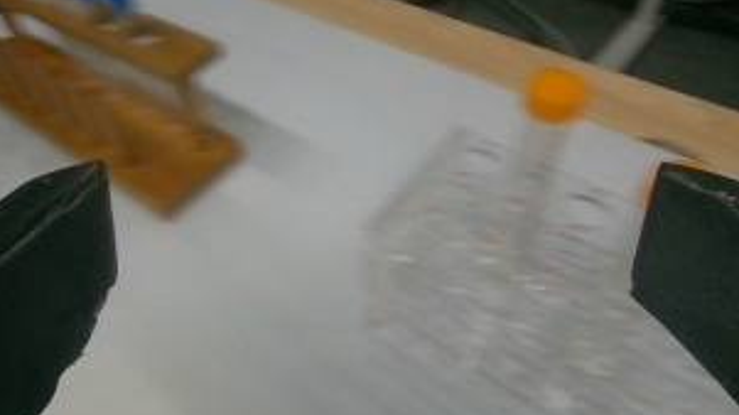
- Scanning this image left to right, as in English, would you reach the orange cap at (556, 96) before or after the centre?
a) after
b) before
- a
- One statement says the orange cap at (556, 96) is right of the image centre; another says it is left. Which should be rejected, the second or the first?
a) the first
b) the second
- b
